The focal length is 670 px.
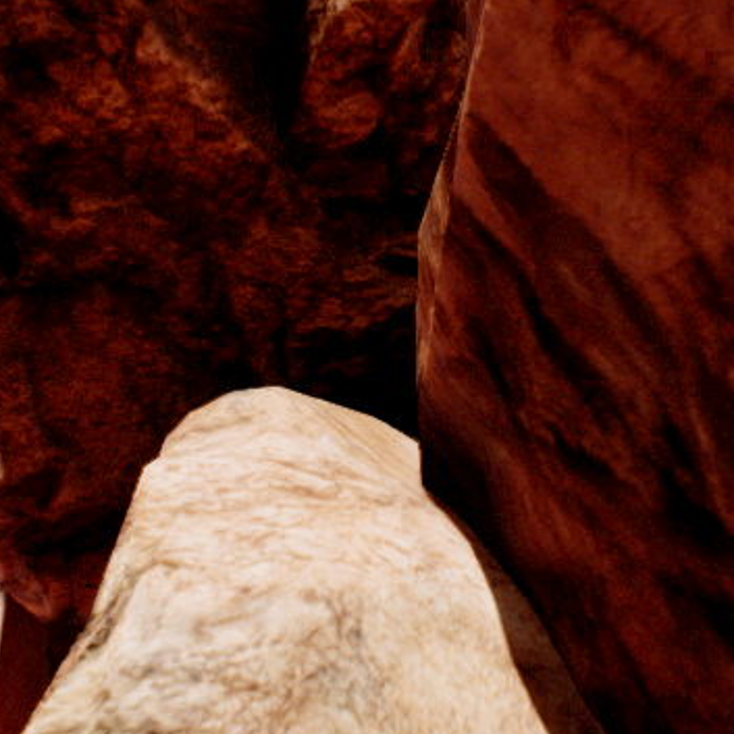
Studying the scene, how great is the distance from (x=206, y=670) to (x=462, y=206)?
2581 millimetres

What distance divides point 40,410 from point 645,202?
236 inches

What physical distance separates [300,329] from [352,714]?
4.37m

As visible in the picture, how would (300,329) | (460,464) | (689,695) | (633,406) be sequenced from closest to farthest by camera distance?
(633,406) < (689,695) < (460,464) < (300,329)

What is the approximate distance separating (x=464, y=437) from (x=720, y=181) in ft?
7.92

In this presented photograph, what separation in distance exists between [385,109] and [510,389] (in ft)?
11.1

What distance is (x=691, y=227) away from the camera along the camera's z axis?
2763 millimetres

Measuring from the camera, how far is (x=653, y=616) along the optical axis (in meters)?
3.54

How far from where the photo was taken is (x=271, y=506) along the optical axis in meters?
3.92

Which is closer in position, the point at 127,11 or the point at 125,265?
the point at 127,11

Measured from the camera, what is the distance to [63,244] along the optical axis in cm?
595

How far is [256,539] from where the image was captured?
3692 millimetres

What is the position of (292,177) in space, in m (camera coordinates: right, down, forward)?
(-0.74, -1.82, 6.28)

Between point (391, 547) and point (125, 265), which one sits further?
point (125, 265)

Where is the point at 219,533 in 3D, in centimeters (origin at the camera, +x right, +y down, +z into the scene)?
(-84, 93, 370)

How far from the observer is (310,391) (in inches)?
291

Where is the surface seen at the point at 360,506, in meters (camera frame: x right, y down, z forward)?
(-0.06, 0.88, 4.30)

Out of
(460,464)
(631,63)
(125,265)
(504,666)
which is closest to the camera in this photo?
(631,63)

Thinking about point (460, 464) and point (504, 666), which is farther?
point (460, 464)

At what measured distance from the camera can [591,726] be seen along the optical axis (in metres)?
3.96

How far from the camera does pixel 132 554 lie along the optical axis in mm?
3657

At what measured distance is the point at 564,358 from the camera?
11.3ft

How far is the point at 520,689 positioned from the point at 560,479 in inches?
46.3
